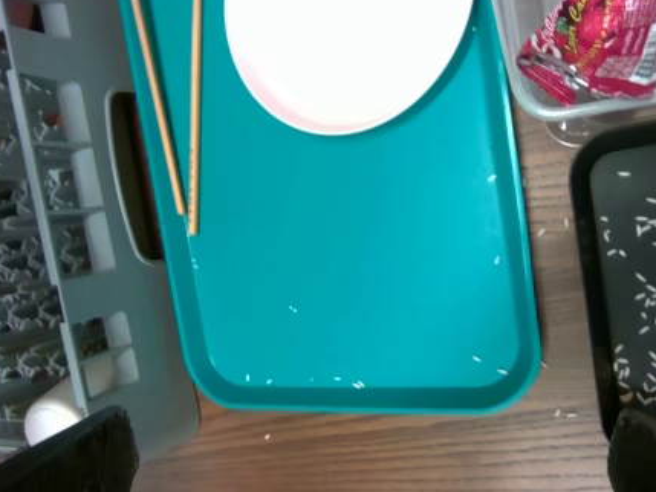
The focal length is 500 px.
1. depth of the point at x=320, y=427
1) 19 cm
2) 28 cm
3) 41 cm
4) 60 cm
3)
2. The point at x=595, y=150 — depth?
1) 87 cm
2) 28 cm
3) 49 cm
2)
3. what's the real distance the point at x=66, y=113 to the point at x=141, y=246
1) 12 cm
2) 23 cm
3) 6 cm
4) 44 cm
1)
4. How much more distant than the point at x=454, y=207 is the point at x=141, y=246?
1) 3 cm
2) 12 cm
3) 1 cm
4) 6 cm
2)
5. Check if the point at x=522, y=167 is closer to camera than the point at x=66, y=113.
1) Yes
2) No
1)
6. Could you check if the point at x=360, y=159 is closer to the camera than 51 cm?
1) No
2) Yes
2)
